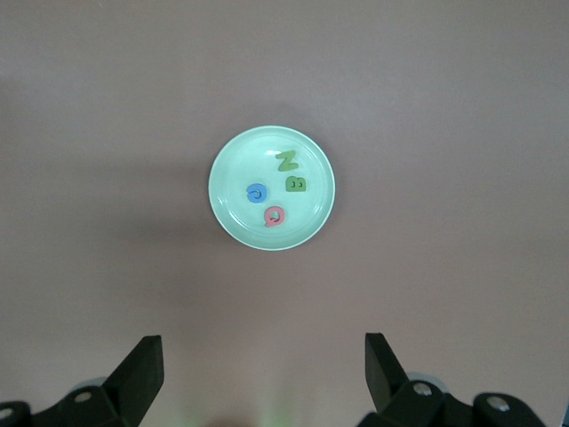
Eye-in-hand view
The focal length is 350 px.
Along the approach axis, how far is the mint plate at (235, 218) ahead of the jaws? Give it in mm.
405 millimetres

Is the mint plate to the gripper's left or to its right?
Left

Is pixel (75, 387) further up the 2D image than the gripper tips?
No

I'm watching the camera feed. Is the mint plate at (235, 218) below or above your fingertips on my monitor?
Above

